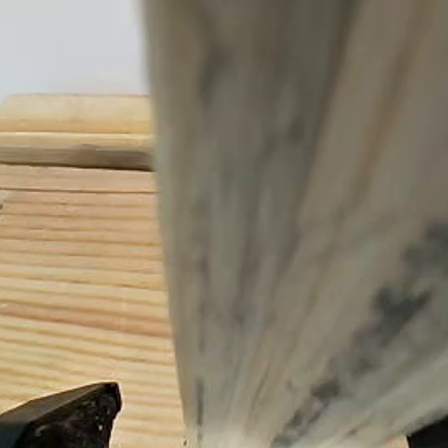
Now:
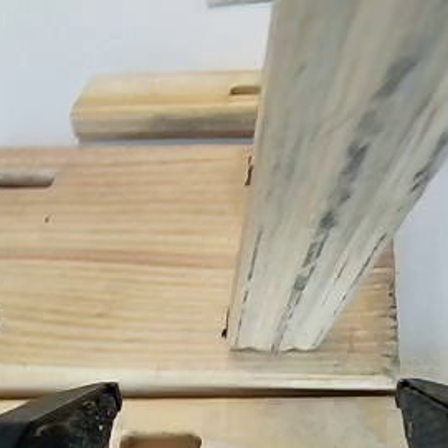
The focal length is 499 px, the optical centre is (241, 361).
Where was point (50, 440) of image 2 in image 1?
on the gripper
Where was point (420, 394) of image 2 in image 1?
on the gripper
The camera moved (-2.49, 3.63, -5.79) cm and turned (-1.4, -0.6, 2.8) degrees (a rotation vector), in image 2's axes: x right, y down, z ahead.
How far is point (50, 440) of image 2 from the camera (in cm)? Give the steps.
In image 1: it moves with the camera, so can't triangulate
Depth by eye ≈ 7.3 cm
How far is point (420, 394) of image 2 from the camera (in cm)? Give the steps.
In image 1: it moves with the camera, so can't triangulate
Depth by eye ≈ 9.1 cm
